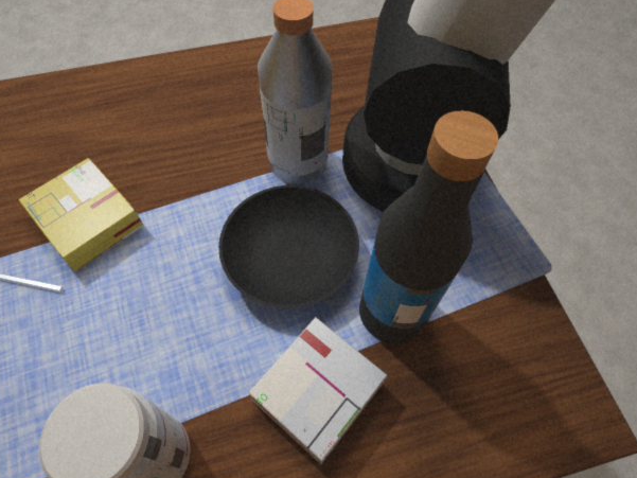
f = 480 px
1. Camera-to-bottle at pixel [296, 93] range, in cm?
roughly 38.8 centimetres
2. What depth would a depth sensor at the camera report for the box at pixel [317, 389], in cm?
roughly 36.5 centimetres
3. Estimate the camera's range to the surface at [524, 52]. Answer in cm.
roughly 157.7 centimetres
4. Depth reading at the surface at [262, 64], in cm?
roughly 39.2 centimetres
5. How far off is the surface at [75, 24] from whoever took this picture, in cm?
roughly 161.2 centimetres
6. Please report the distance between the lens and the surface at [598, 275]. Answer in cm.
roughly 118.3 centimetres
